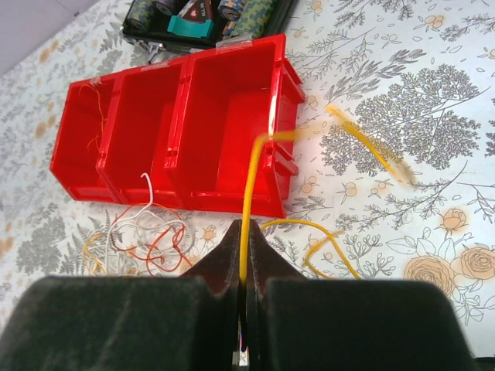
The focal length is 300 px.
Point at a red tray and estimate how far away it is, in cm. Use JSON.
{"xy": [186, 116], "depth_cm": 33.9}
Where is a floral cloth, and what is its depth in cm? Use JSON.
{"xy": [406, 66], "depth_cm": 31.3}
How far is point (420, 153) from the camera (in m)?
0.290
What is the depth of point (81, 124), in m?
0.479
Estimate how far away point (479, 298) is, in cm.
24.6
